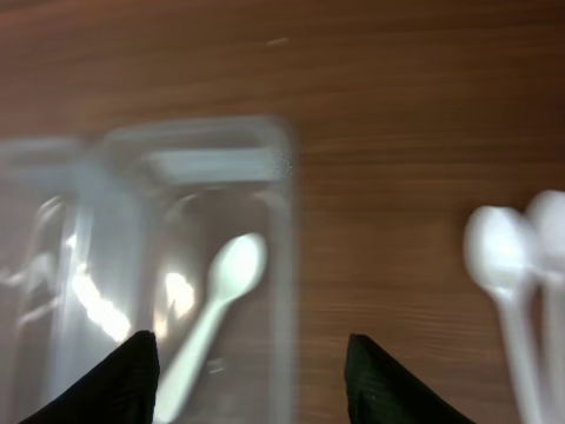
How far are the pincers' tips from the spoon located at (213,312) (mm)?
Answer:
217 mm
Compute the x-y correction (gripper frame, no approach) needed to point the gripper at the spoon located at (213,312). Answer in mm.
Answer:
left 31 mm, then down 129 mm
